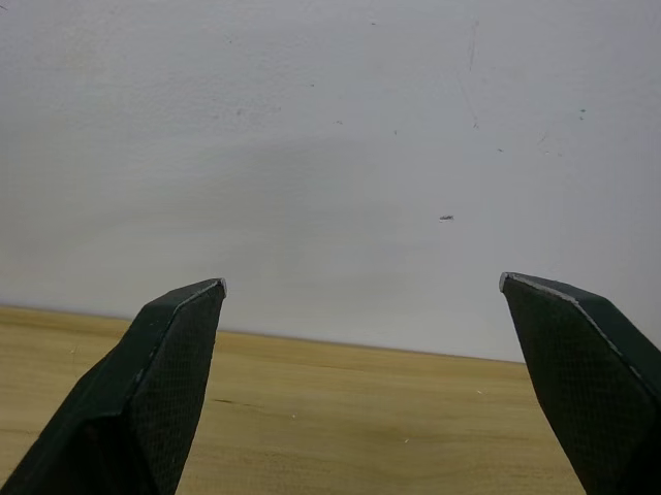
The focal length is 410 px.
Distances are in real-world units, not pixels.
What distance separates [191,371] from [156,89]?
0.699 feet

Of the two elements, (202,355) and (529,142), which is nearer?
(202,355)

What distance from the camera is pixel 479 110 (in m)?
0.26

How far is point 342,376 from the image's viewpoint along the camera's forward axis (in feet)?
0.83

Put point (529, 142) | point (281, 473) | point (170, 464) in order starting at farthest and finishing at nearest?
1. point (529, 142)
2. point (281, 473)
3. point (170, 464)

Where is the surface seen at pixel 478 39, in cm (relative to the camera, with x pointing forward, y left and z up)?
(23.4, -8.7, 12.1)

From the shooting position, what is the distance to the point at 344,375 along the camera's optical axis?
254mm

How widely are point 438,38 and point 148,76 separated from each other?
0.559ft

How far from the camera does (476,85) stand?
25.1cm

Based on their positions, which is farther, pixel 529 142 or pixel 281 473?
pixel 529 142

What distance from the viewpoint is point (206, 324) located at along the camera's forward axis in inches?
3.50

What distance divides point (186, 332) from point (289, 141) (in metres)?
0.21

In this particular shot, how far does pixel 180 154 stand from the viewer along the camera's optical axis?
26.4cm

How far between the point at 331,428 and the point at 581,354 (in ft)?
0.58

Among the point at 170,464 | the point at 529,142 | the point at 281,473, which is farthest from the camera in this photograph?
the point at 529,142

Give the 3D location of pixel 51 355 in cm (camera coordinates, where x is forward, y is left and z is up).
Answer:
(21.1, 14.7, -5.8)

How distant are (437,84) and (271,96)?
10.3cm

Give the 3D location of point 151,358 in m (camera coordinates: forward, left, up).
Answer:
(0.064, 0.028, -0.018)

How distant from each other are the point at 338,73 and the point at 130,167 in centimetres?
14.9

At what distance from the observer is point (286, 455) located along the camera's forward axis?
0.664 ft

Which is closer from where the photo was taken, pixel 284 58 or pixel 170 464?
pixel 170 464

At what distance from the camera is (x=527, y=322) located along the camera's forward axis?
0.09 metres

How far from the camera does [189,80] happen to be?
0.24 meters
